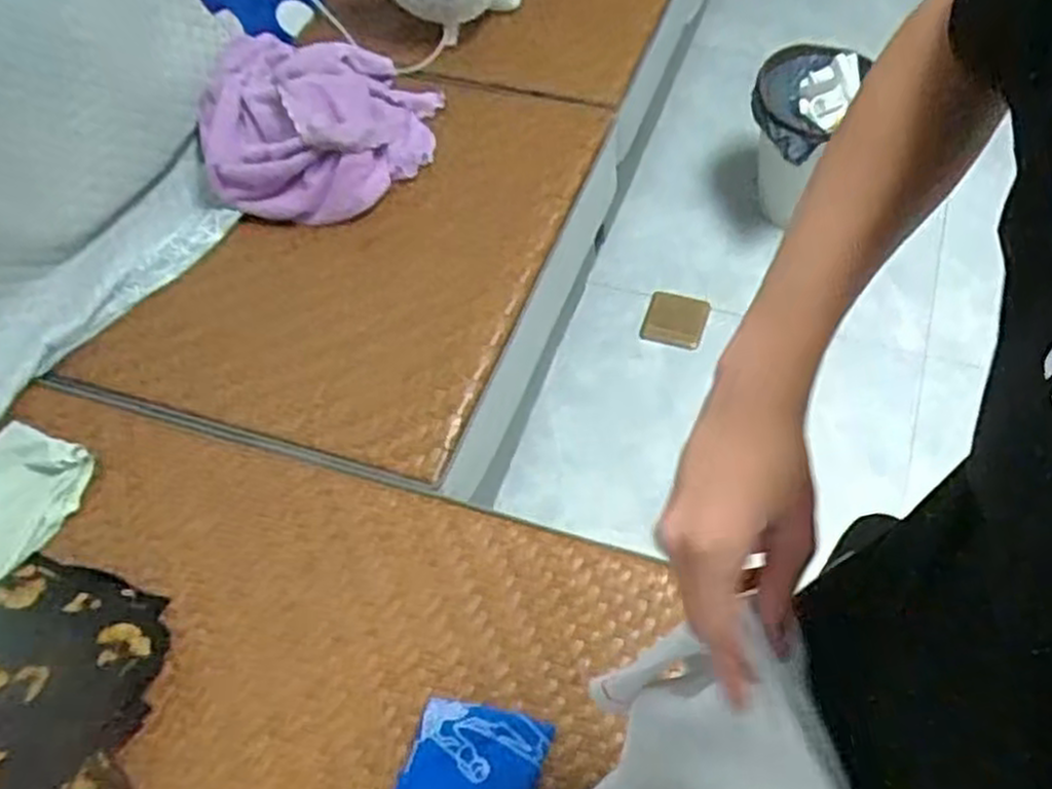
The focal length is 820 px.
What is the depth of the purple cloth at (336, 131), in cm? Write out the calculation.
Edges: (199, 109), (442, 107)
Physical size ≈ 34.7 cm
Apparent size = √((442 - 199)² + (109 - 107)²) = 243 px
Distance from the camera = focal length · physical size / apparent size = 820 · 34.7 / 243 = 117.1 cm
